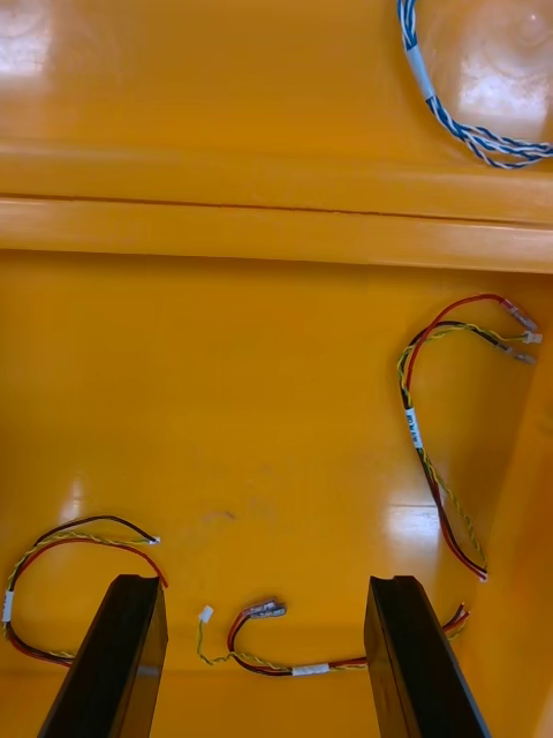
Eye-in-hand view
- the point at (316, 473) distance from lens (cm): 24.4
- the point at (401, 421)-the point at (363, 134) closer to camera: point at (363, 134)
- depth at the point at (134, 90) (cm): 17.9
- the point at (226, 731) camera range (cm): 27.1
